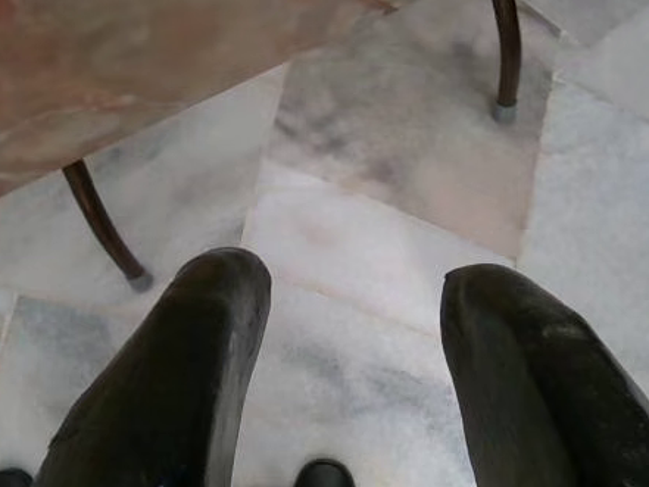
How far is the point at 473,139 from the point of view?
715 millimetres

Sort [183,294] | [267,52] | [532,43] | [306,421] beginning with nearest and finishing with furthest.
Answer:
[183,294], [267,52], [306,421], [532,43]

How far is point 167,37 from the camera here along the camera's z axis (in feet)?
1.287

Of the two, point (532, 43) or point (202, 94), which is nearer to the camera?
point (202, 94)

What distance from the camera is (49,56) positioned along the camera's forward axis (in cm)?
35.8

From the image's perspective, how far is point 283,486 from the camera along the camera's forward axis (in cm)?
63.4

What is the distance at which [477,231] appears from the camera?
0.692 m

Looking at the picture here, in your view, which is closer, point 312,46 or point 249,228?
point 312,46

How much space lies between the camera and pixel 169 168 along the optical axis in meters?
0.712

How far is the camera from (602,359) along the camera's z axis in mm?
68

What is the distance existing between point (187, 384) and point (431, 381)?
0.622 meters

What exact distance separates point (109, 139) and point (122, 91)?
0.057 m

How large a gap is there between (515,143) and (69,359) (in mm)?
586

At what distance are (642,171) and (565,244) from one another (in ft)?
0.434

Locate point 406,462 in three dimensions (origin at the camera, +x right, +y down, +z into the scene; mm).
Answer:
(88, 237, 637)

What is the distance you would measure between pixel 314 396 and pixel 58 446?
611 mm

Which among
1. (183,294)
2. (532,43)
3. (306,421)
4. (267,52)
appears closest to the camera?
(183,294)

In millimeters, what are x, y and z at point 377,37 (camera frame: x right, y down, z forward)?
(65, -260, 742)

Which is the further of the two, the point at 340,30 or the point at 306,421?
the point at 306,421

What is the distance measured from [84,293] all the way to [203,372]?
0.677 metres

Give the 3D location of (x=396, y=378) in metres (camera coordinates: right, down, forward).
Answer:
(0.079, 0.150, 0.655)

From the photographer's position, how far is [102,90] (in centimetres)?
40.9

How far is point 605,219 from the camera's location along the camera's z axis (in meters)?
0.696
